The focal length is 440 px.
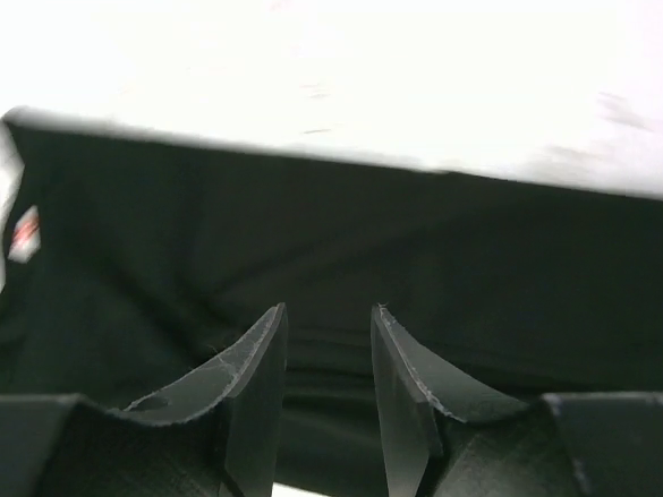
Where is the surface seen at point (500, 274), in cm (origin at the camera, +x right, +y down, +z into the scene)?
(10.4, 1.6, 27.1)

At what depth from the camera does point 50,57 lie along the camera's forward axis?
0.349 metres

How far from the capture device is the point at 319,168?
0.978 ft

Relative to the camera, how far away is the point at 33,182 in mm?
344

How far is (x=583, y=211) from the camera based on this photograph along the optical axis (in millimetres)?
263

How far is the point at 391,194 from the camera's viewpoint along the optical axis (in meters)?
0.287

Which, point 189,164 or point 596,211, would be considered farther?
point 189,164

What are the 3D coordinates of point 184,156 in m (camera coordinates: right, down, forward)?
(-0.104, -0.065, 0.314)

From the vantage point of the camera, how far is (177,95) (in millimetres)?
326

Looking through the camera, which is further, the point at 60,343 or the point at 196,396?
the point at 60,343

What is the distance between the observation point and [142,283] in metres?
0.316

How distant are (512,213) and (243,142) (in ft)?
0.611

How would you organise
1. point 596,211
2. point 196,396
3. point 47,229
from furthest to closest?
point 47,229 → point 596,211 → point 196,396

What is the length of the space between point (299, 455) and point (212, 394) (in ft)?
0.775

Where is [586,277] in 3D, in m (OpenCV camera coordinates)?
(0.152, 0.018, 0.261)

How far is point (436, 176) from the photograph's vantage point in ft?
0.927

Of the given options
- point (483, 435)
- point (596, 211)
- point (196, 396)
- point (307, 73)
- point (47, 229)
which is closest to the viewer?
point (483, 435)

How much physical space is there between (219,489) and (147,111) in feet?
1.056

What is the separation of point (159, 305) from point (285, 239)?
0.103 meters

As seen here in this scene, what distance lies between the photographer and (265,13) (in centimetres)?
31.6

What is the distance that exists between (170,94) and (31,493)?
338 millimetres

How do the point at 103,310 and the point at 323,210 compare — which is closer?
the point at 323,210

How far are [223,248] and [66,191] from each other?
13.8cm
